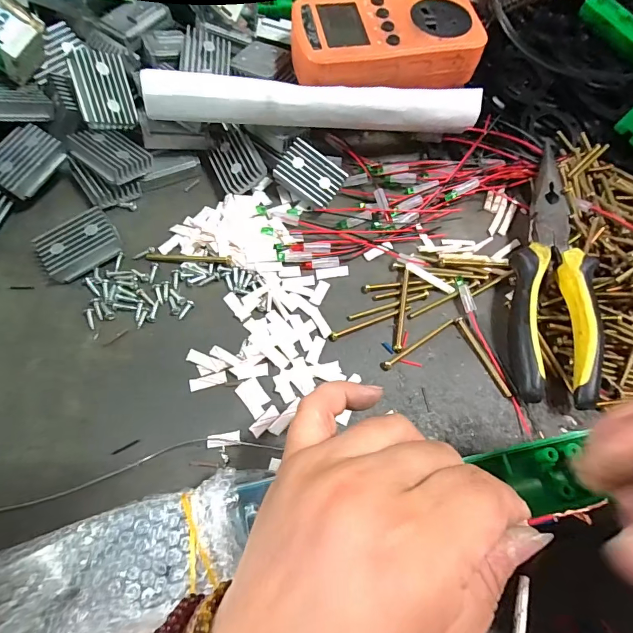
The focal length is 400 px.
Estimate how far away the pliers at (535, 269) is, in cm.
25.9
